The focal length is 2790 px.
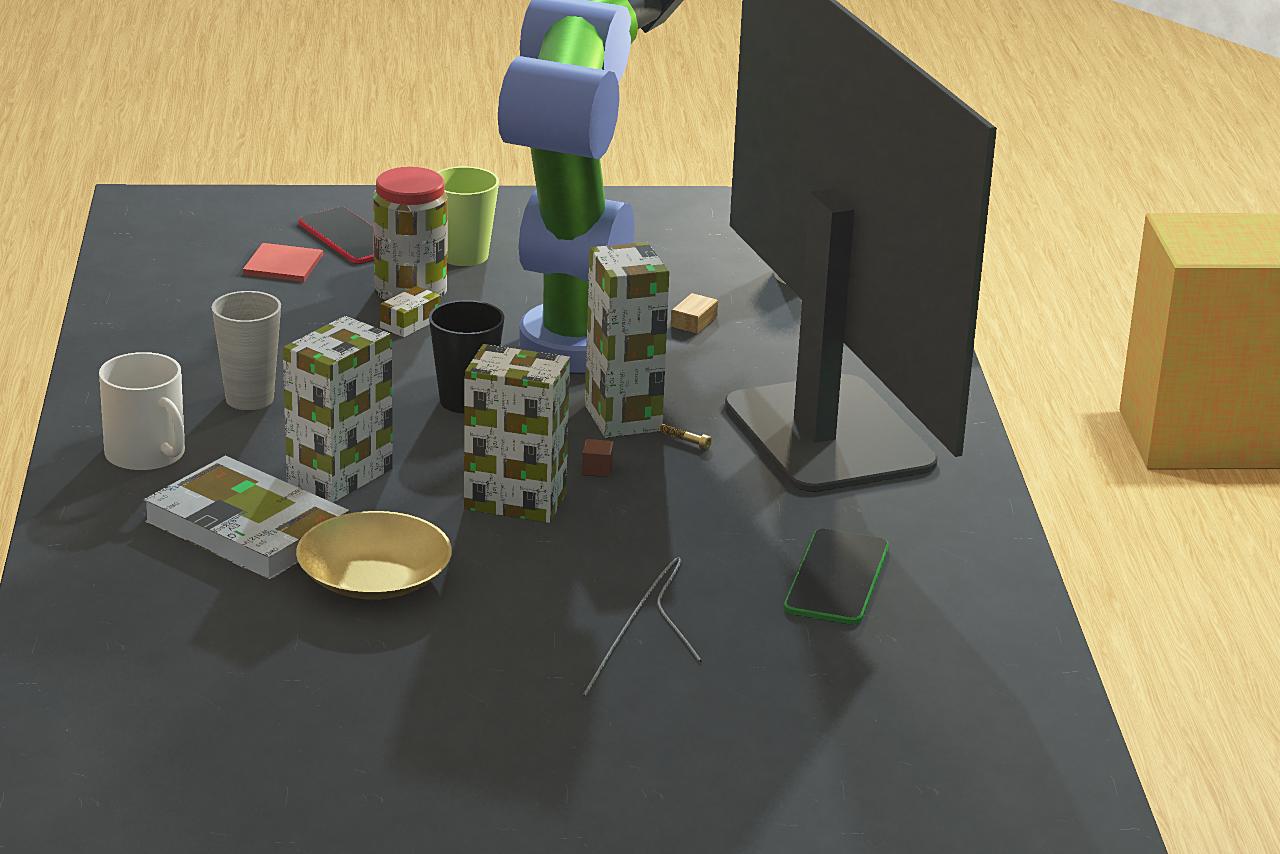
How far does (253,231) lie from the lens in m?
3.424

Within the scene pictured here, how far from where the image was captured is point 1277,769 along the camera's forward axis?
3.811 m

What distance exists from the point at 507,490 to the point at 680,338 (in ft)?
1.482

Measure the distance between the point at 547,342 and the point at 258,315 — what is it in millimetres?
323

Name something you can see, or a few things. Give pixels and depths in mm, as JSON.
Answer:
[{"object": "box", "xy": [516, 432], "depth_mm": 2799}]

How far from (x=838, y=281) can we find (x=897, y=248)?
0.127 m

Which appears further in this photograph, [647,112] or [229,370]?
[647,112]

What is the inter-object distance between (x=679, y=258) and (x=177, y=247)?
60.8cm

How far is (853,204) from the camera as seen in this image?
286.8 centimetres

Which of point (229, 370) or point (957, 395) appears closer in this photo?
point (957, 395)

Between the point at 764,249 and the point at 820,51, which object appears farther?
the point at 764,249

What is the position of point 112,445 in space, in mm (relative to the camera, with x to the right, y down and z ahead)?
(-548, 19, 2902)

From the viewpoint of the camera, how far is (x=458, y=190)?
11.086 feet

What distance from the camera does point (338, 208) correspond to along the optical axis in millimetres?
3472

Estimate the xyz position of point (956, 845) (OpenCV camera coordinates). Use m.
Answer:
(0.271, 0.359, 2.394)

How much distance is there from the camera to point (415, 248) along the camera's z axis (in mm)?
3217

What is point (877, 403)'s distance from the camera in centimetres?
307.0

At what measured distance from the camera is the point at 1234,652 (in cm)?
406.3
